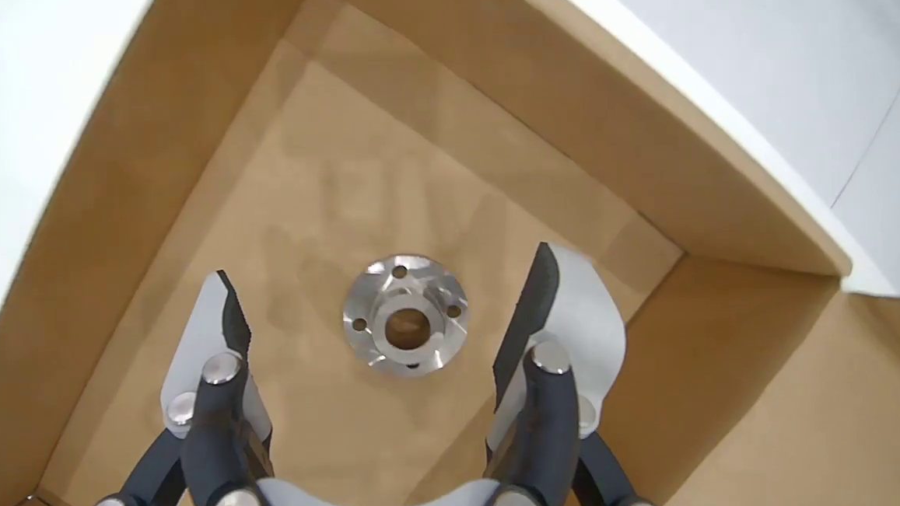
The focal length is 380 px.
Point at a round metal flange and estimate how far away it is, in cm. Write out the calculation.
Pixel: (405, 322)
Edge pixels: (343, 315), (467, 315)
Size in pixels = 467 - 343 = 124 px
True size ~ 5.5 cm
Depth = focal length * true size / size in pixels = 380 * 5.5 / 124 = 16.9 cm
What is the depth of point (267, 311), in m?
0.164
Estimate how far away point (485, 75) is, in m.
0.154
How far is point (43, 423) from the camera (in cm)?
15.8
